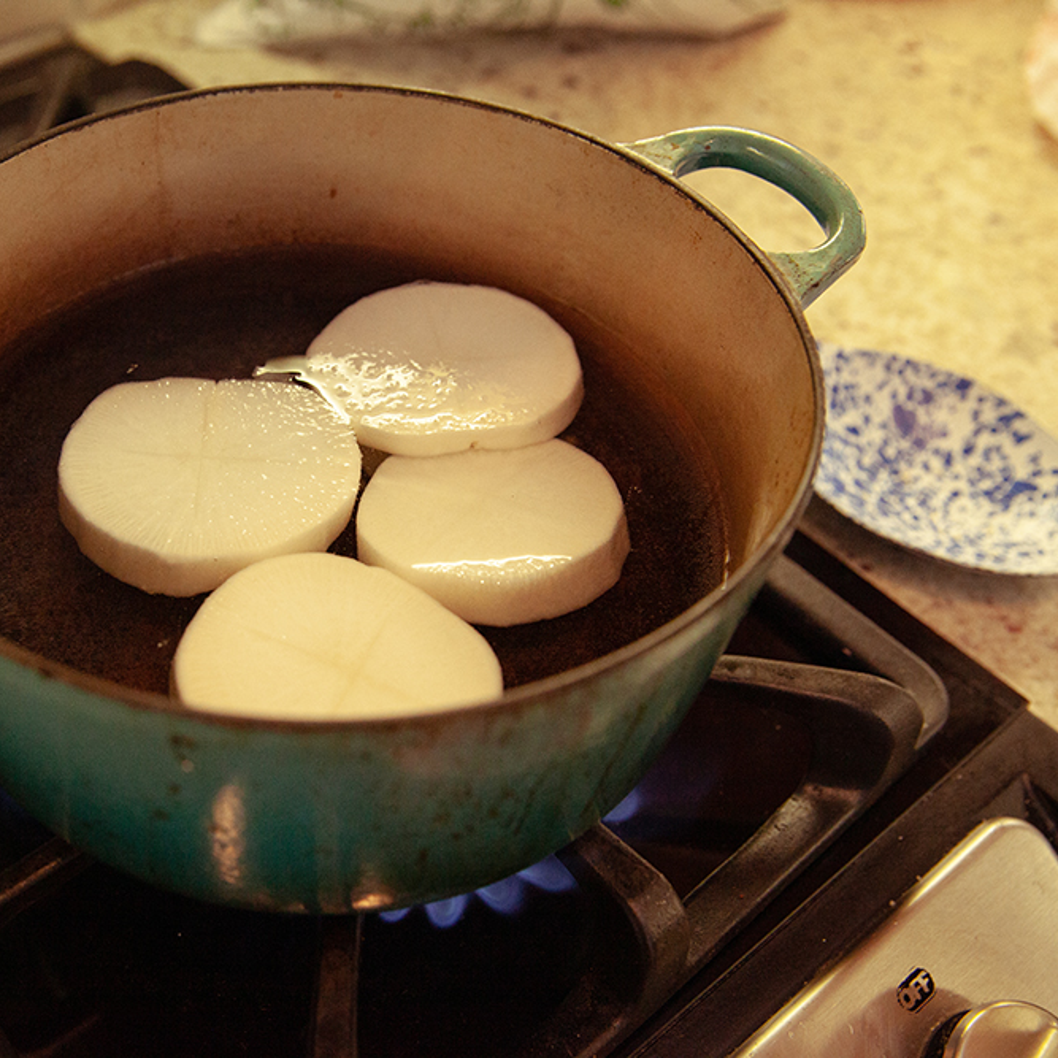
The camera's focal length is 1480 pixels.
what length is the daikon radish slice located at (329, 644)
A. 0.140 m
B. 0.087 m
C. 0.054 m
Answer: B
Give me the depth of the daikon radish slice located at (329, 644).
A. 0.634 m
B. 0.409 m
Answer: B
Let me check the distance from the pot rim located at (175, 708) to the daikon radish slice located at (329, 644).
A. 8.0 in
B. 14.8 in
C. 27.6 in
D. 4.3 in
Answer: D
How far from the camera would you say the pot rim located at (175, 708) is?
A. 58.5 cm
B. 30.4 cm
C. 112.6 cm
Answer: B
